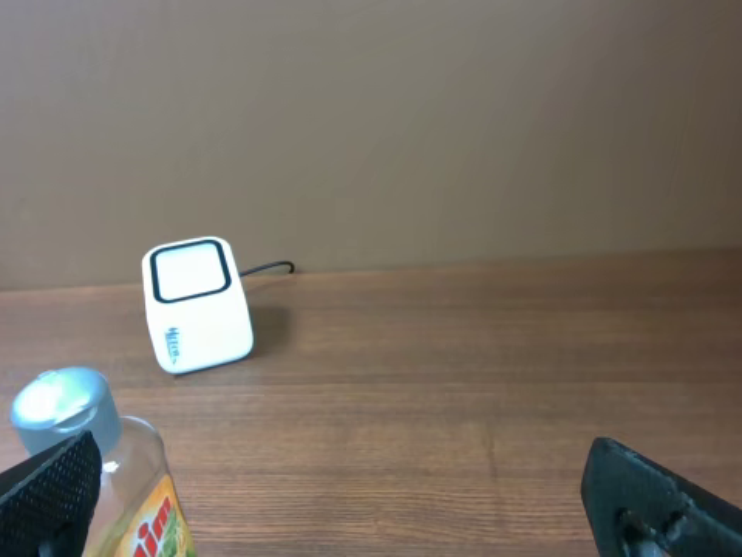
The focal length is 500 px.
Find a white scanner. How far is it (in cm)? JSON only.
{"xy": [200, 327], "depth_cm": 45.0}
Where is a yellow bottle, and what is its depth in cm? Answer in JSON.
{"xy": [62, 404], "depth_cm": 16.8}
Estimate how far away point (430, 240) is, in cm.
60.6
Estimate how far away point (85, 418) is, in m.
0.168
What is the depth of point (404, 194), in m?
0.583
